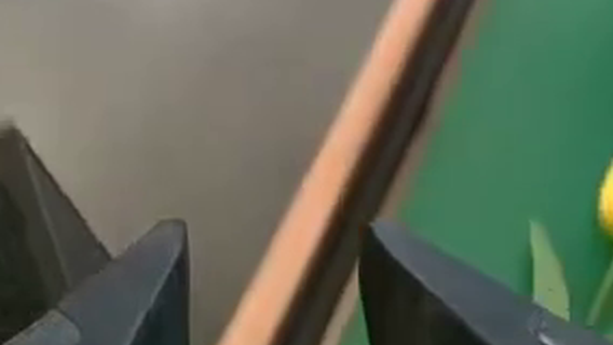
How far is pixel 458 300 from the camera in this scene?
0.264 ft

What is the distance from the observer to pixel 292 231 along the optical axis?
1.259ft

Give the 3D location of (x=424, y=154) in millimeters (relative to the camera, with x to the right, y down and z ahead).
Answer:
(66, -11, 414)

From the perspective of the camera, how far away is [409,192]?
40.2 cm

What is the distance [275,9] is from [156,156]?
45.4 centimetres

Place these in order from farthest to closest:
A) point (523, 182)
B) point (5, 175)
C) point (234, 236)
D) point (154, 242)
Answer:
1. point (234, 236)
2. point (5, 175)
3. point (523, 182)
4. point (154, 242)

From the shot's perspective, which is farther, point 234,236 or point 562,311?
point 234,236

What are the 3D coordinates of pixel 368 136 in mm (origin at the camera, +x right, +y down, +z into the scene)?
(33, -21, 402)

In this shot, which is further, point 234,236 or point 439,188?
point 234,236

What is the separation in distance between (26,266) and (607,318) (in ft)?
1.781

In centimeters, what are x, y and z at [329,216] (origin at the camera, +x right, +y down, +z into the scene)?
(1.1, 2.3, 37.7)

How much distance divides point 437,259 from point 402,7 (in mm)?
393

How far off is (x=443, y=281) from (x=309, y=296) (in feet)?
0.925

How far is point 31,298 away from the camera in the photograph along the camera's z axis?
672mm

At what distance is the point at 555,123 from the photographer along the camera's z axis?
419 mm

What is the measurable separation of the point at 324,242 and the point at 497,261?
3.49 inches

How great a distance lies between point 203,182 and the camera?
1.391 m

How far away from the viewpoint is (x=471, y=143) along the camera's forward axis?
0.416 metres

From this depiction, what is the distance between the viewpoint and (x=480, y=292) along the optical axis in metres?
0.083

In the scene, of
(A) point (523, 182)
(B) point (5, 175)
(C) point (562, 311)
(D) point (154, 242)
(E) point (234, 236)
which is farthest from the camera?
(E) point (234, 236)

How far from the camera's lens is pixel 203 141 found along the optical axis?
1.444 metres

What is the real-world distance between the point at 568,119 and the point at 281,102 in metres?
1.082

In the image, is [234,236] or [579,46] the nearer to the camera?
[579,46]
